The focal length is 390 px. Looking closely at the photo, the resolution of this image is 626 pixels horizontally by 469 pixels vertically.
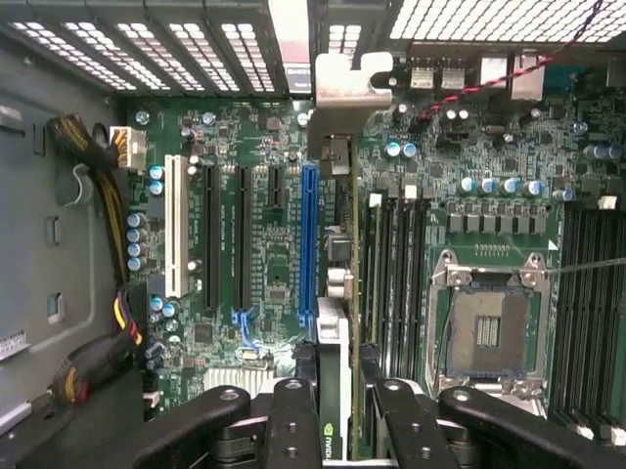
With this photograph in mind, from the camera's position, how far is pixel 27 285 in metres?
0.173

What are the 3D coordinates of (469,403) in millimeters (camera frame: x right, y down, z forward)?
(40, 41, 96)

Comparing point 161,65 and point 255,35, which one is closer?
point 255,35

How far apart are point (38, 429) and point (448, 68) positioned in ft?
0.884

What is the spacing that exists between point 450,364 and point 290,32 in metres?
0.212

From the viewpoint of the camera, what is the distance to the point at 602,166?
0.238 metres

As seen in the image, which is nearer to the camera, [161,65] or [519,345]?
[161,65]

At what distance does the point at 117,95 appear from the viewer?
234 millimetres

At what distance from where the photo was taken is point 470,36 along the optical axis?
193 millimetres

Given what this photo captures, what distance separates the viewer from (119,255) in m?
0.238

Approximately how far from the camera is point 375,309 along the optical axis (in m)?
0.245

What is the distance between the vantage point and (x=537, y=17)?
0.172 m

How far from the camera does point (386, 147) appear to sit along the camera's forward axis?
231 millimetres

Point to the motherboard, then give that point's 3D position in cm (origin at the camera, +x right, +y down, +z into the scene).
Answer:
(265,263), at (-3.0, 1.5, 24.5)

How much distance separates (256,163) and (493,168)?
0.484ft

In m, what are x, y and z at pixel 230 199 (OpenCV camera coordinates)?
(-0.051, -0.025, 0.242)

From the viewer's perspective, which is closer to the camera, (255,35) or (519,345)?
(255,35)

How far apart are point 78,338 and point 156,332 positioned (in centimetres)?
4.9
